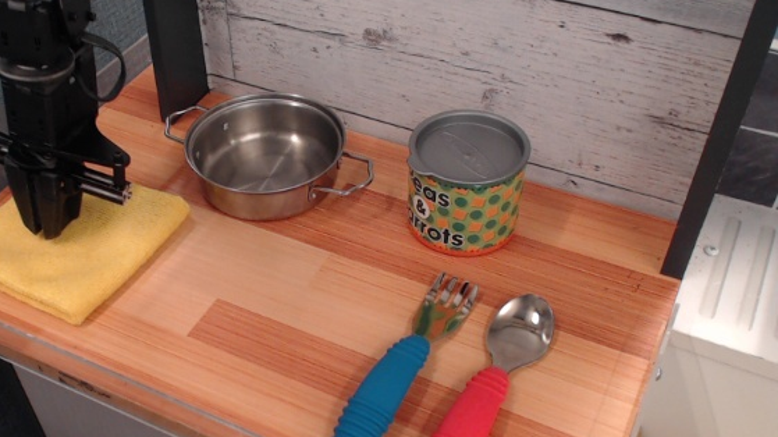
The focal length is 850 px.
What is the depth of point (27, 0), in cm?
40.7
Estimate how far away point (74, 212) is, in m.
0.507
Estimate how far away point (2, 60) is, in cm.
42.2
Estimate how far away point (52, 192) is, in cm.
47.0
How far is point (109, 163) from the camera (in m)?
0.453
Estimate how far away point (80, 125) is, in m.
0.472
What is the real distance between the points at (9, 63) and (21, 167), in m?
0.065
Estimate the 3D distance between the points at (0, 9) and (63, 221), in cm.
12.8
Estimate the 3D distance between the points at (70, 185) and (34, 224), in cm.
4.5
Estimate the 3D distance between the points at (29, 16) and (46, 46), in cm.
1.6
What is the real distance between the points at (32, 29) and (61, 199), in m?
0.099
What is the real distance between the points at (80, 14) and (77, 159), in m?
0.081
